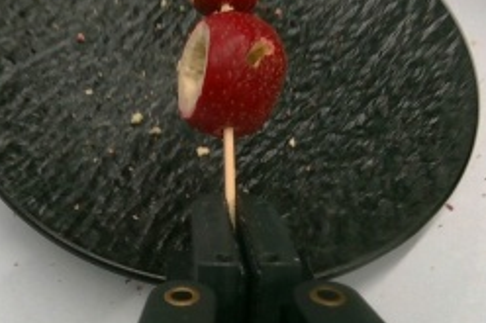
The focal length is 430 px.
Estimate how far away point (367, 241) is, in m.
0.138
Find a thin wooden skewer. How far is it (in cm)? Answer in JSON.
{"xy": [228, 130], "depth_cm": 10.5}
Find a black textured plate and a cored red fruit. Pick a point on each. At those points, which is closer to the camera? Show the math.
Black textured plate: pixel (355, 159), depth ≈ 16.1 cm
Cored red fruit: pixel (234, 59), depth ≈ 9.4 cm
Depths: 9.4 < 16.1
Answer: cored red fruit
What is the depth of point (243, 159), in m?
0.162
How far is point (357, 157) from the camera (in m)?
0.162
